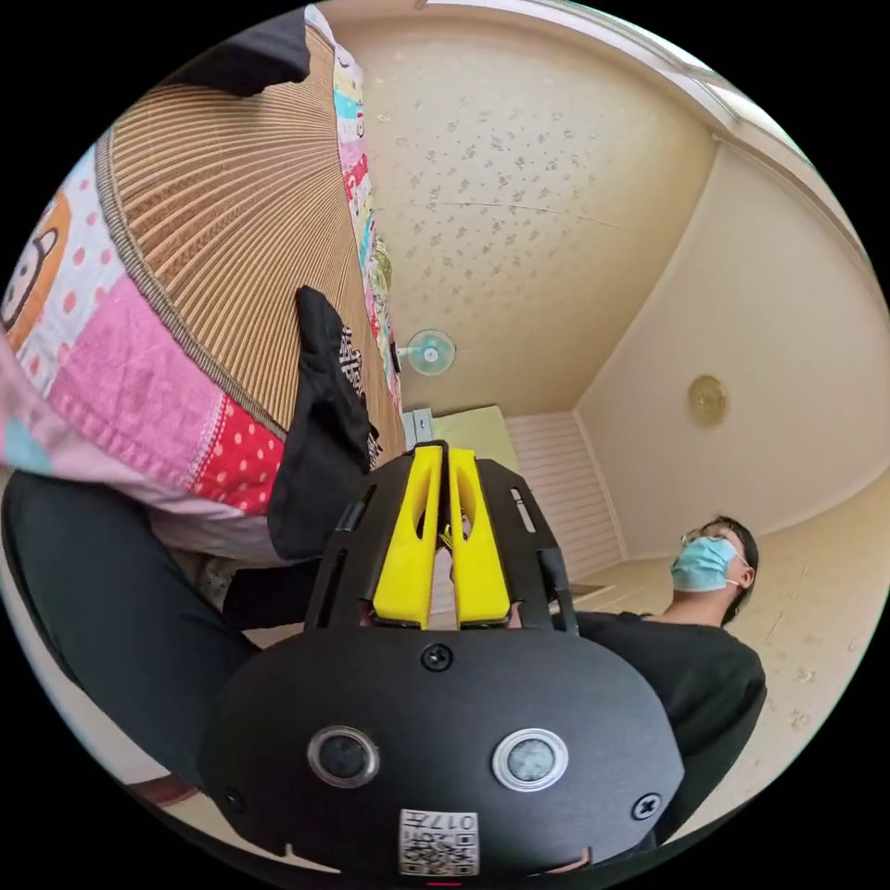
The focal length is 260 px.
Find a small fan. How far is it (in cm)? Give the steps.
Pixel: (431, 353)
Edge pixels: (413, 335), (447, 369)
Size in the image = √((447 − 413)² + (369 − 335)²) = 48 px
Actual size ≈ 36.9 cm
Distance = focal length × actual size ÷ size in the image = 260 × 36.9 ÷ 48 = 199.9 cm
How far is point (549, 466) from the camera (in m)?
3.294
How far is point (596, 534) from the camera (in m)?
2.978
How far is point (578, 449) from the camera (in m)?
3.402
